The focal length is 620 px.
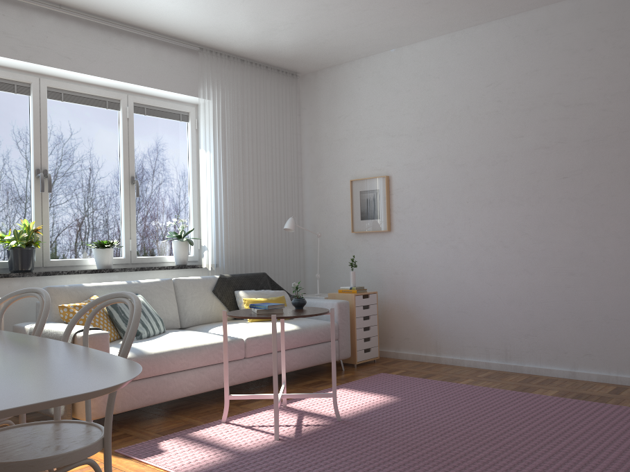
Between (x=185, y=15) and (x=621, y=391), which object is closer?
(x=621, y=391)

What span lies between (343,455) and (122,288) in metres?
2.25

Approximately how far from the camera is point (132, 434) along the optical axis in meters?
3.55

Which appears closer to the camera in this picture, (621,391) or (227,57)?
(621,391)

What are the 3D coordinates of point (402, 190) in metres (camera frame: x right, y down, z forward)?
(0.82, -0.42, 5.74)

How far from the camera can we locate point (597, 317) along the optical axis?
4.61 metres

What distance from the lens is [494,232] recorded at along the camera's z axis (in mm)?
5143

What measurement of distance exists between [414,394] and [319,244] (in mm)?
2417

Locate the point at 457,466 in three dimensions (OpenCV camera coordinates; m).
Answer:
(0.67, 1.08, 2.88)

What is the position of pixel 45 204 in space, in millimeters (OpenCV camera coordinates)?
(-2061, -244, 4677)

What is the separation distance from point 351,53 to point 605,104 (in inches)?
92.4

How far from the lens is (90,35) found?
478 cm

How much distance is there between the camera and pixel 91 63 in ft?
15.7

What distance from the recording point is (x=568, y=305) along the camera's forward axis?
15.6 ft

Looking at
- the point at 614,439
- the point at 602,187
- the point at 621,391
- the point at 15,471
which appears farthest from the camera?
the point at 602,187

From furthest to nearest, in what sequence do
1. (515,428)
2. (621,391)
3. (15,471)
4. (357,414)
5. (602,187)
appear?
(602,187)
(621,391)
(357,414)
(515,428)
(15,471)

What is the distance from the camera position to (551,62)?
4832 mm

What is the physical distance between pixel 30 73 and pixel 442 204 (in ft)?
11.5

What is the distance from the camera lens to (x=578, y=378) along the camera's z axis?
184 inches

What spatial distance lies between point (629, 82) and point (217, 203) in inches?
135

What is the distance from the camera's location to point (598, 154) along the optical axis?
15.1 ft

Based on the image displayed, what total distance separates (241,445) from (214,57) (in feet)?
11.9

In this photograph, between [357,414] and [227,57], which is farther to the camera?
[227,57]
